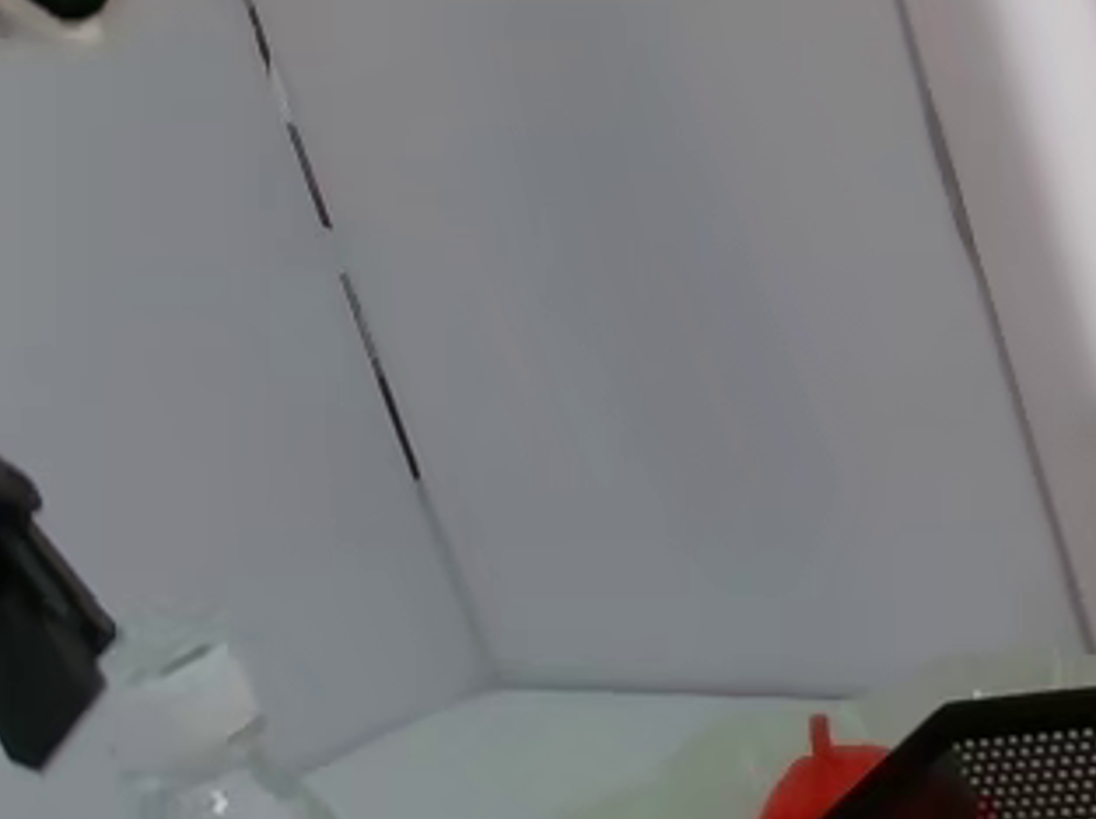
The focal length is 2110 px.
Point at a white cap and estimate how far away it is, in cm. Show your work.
Pixel: (176, 708)
Edges: (112, 743), (247, 676)
Apparent span = sqrt((247 - 112)^2 + (743 - 676)^2) = 151 px
Actual span ≈ 3.2 cm
Distance = focal length * actual span / apparent span = 2110 * 3.2 / 151 = 44.7 cm
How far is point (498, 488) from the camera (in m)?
1.04
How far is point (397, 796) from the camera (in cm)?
98.0
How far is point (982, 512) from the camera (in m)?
0.77
